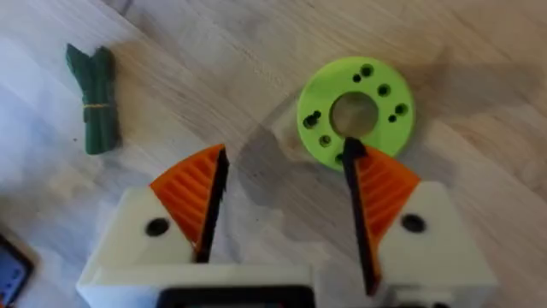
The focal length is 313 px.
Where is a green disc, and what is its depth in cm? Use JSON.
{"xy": [318, 93], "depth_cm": 24.4}
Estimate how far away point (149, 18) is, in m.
0.282
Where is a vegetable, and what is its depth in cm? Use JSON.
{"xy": [93, 100], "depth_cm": 28.0}
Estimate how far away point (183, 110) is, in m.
0.288
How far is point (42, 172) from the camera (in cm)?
32.7
